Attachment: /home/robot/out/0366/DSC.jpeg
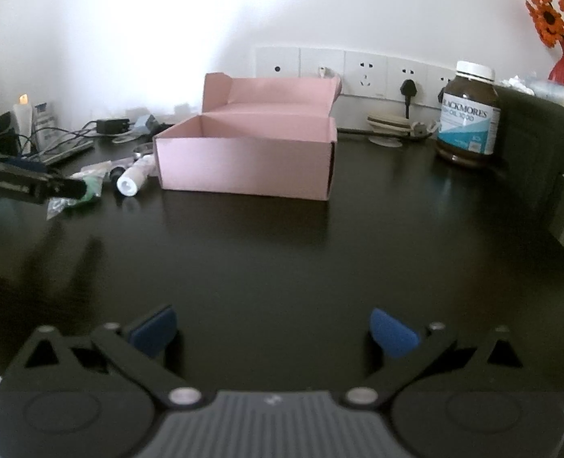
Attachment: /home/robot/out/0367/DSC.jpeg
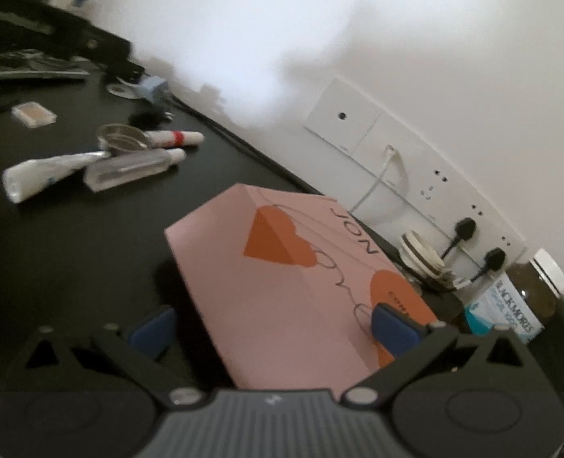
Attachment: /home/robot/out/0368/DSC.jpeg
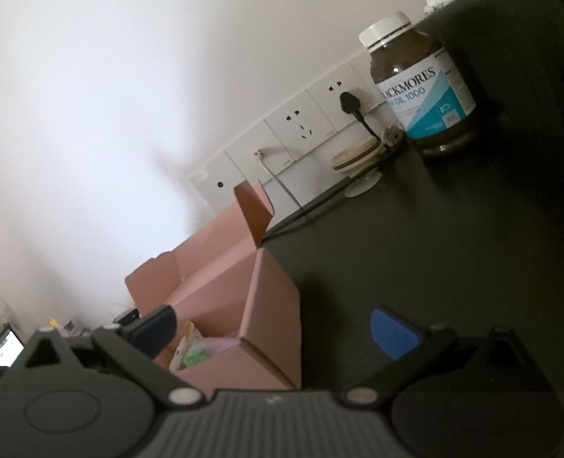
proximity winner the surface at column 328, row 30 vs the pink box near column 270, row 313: pink box near column 270, row 313
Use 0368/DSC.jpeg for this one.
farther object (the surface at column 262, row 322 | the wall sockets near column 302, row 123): wall sockets near column 302, row 123
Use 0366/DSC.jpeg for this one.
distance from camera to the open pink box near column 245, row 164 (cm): 26.7
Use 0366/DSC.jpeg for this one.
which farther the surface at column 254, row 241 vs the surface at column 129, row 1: surface at column 129, row 1
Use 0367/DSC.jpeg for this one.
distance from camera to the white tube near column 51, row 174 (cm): 15.7
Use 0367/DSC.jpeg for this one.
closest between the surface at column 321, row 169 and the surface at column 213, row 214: surface at column 213, row 214
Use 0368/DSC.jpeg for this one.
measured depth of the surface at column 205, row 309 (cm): 28.0
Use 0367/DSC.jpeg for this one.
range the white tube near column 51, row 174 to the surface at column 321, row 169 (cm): 36.2
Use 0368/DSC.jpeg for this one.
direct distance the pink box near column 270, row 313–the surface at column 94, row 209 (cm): 53.3
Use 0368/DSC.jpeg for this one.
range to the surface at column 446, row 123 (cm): 26.8
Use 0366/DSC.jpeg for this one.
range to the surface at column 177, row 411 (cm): 5.0
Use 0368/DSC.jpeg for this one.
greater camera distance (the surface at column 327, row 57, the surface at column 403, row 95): surface at column 327, row 57
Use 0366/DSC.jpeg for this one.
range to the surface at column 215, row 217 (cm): 24.7
